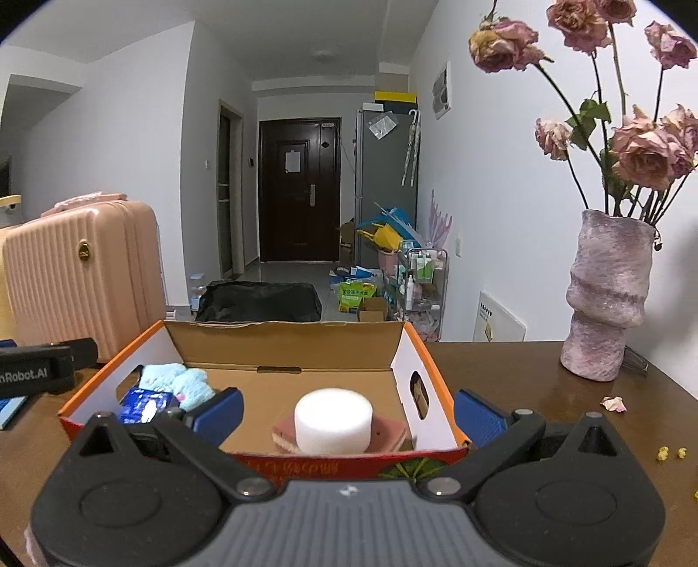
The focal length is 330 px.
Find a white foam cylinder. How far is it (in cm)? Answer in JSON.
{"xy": [333, 418], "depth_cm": 23.1}
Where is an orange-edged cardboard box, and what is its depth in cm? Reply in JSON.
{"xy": [275, 363], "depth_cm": 41.4}
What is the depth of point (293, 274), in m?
4.125
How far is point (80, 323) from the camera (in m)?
0.350
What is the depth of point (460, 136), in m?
1.539
